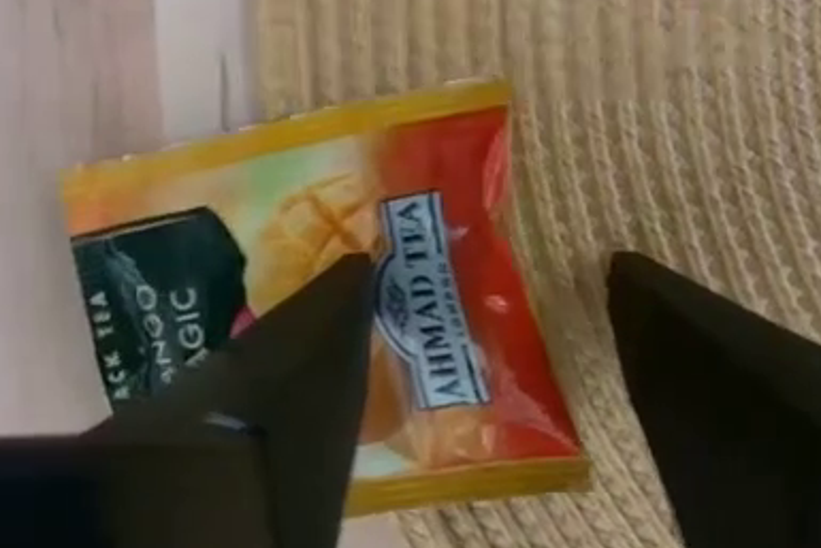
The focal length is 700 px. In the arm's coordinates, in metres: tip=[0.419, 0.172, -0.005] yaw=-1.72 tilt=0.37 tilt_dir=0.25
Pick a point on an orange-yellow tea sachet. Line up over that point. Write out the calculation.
Orange-yellow tea sachet: at (427, 301)
Spot straight below the gripper: (509, 294)
Gap right in the picture ≈ -0.011 m
Gap up in the picture ≈ 0.000 m
Picture right, in the arm's axes = (cos(yaw), sin(yaw)) = (cos(-1.72), sin(-1.72)) = (-0.149, -0.989)
Picture up, in the arm's axes = (-sin(yaw), cos(yaw)) = (0.989, -0.149)
Move = gap right × picture right + gap up × picture up = -0.011 × (-0.149, -0.989) + 0.000 × (0.989, -0.149) = (0.002, 0.011) m
New position = tip + move = (0.419, 0.172) + (0.002, 0.011) = (0.421, 0.183) m
Length of the move = √(0.002² + 0.011²) = 0.011 m
Lined up before moving (within 0.02 m)? 0.011 < 0.02, so yes
